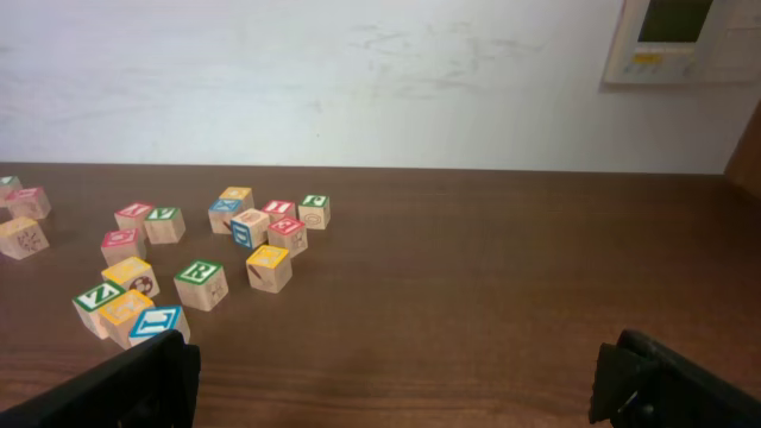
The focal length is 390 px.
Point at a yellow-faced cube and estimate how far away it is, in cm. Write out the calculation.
Location: (131, 274)
Edges: (114, 265), (157, 285)
Size in pixels = √((157 - 114)² + (285 - 265)²) = 47 px
Real size ≈ 4.0 cm
Depth = focal length × real size / size in pixels = 390 × 4.0 / 47 = 33.2 cm
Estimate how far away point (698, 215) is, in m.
0.513
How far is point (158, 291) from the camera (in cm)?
35.9
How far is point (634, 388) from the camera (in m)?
0.083
